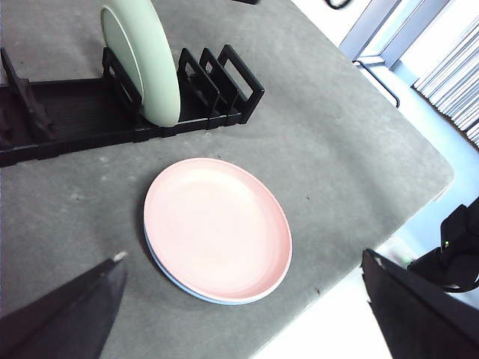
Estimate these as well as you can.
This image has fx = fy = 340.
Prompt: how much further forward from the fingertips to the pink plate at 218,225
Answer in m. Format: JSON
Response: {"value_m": 0.30}

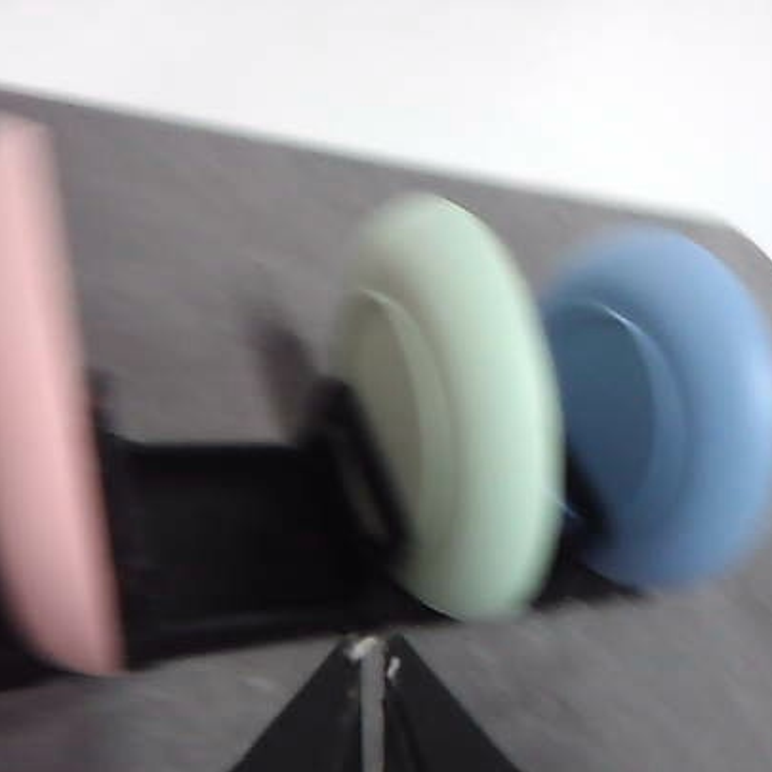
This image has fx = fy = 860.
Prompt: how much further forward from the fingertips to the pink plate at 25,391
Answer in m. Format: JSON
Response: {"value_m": 0.12}

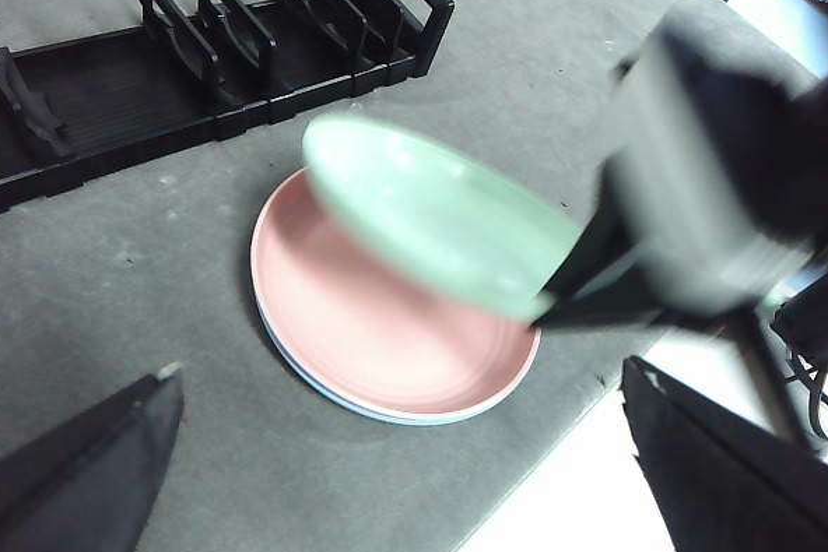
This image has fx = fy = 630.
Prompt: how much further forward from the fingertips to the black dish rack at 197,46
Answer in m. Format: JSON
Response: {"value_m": 0.34}

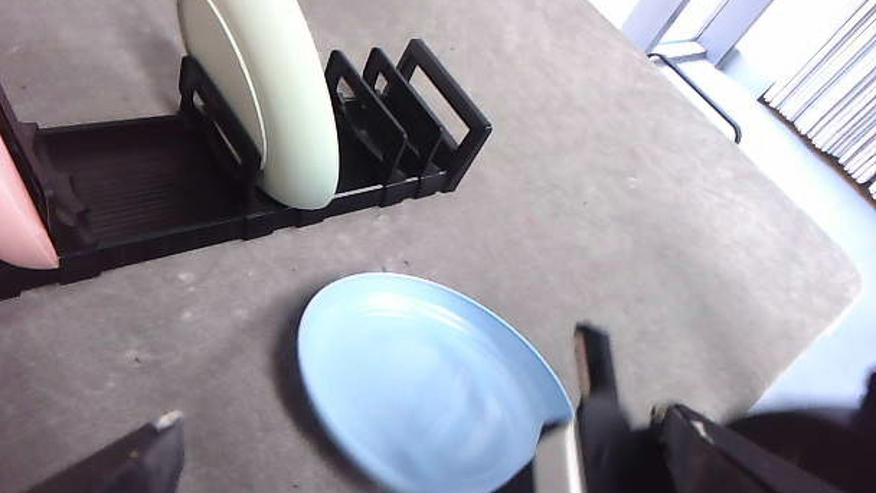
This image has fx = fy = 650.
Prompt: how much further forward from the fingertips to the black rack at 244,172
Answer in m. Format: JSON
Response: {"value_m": 0.34}

